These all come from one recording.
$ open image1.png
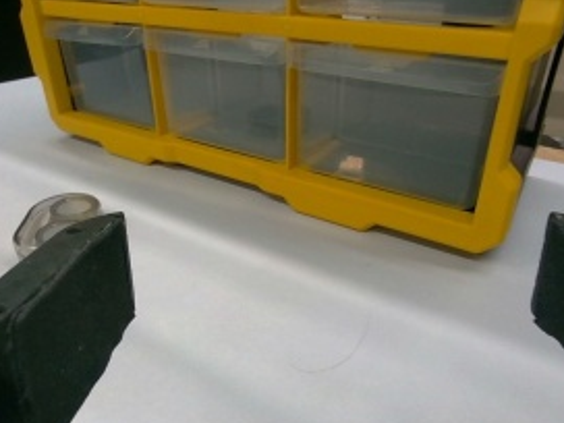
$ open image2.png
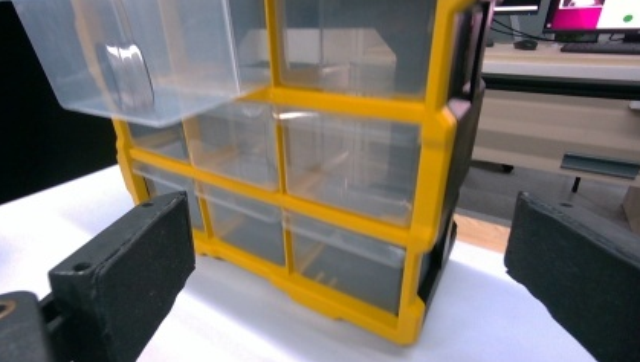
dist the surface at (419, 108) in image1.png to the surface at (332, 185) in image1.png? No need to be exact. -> about 3 inches
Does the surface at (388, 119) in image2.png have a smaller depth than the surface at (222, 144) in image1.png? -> yes
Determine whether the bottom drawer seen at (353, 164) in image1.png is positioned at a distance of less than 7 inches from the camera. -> no
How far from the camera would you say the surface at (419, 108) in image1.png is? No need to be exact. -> about 9 inches
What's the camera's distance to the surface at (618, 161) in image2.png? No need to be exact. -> about 44 inches
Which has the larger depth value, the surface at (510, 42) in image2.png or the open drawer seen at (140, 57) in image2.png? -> the surface at (510, 42) in image2.png
